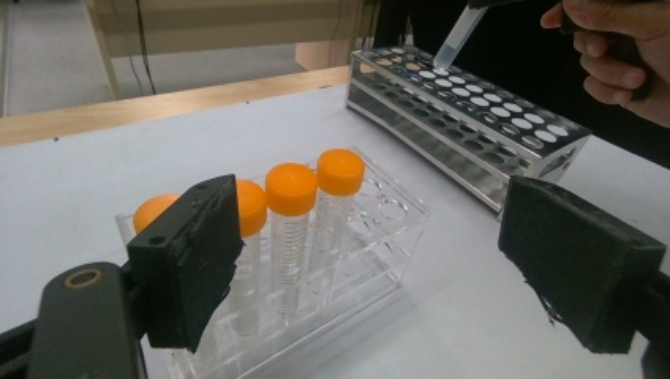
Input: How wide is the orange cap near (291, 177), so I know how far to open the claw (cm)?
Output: It measures about 1.9 centimetres.
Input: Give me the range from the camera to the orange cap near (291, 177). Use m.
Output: Roughly 0.136 metres from the viewpoint.
